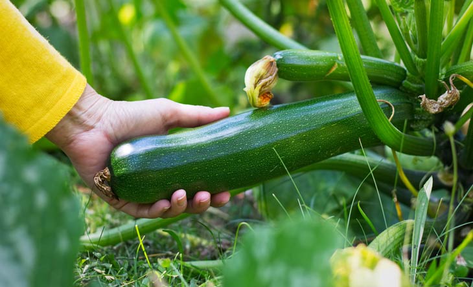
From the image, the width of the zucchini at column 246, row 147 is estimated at 6.7 cm.
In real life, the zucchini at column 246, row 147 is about 31.7 cm long.
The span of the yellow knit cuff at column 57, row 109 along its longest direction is 8.4 cm.
